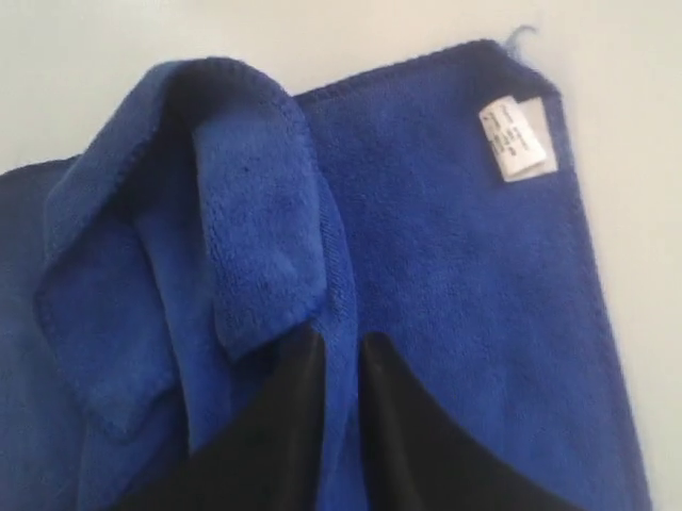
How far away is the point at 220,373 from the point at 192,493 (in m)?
0.131

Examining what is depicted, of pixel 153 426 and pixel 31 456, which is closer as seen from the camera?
pixel 153 426

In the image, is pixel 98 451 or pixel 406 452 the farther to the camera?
pixel 98 451

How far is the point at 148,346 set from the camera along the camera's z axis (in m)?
0.207

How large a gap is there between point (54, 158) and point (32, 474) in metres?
0.150

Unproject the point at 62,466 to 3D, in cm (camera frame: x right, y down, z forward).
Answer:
(-11.8, 9.9, 22.5)

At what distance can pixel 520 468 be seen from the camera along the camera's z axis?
0.532 ft

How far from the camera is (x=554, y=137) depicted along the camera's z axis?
0.176 m

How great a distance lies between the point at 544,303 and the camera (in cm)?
16.8

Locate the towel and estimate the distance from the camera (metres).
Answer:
(448, 265), 0.181 metres

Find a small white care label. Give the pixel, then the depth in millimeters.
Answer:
(514,138), 177 millimeters

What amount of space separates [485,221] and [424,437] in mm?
115

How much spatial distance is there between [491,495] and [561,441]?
0.114 metres

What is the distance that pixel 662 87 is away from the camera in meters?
0.168

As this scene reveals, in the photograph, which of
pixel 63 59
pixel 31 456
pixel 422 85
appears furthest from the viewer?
pixel 63 59

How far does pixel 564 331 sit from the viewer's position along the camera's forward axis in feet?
0.539

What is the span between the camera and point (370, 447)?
0.328ft

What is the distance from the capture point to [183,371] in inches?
7.53

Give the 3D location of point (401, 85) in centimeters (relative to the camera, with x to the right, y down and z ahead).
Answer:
(2.3, -5.7, 20.0)
